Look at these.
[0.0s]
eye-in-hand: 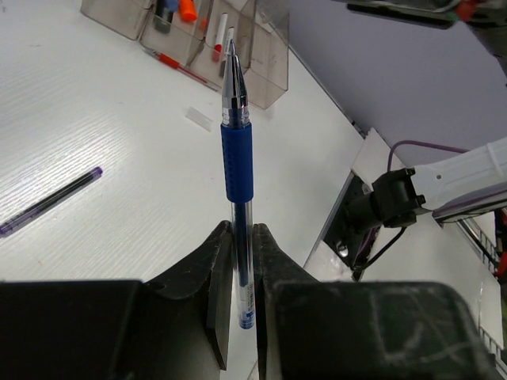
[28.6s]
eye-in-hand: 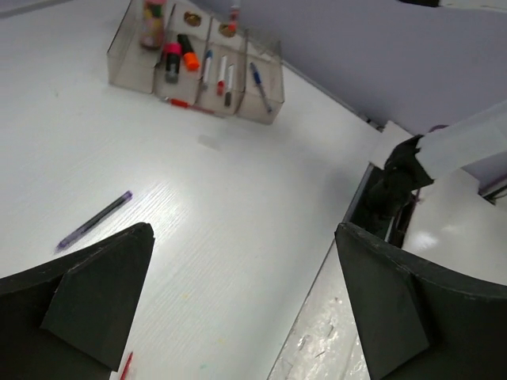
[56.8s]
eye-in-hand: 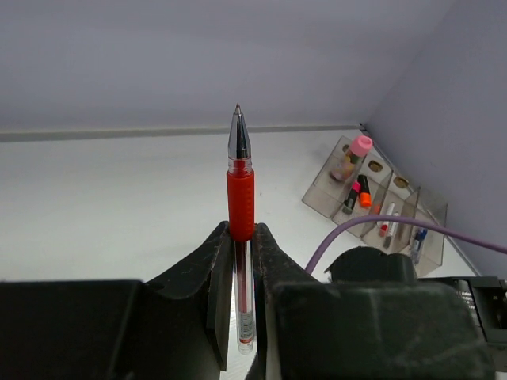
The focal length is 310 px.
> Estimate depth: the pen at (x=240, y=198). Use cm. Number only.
11.8
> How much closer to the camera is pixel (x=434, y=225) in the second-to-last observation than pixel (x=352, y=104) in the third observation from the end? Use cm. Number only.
12.6
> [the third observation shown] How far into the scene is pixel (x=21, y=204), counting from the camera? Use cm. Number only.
49.0
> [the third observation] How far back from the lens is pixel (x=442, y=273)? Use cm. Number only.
70.5
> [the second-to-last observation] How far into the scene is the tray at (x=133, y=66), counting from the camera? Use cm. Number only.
52.0
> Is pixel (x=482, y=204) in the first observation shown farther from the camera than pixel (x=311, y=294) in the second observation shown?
yes
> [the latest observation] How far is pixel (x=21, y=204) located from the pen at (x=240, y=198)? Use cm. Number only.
52.5
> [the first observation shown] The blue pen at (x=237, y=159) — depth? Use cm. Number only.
10.6
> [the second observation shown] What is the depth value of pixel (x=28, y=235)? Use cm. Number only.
37.1
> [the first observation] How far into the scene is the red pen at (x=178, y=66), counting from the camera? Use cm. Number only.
47.4
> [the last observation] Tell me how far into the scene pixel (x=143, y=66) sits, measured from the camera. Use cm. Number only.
58.4
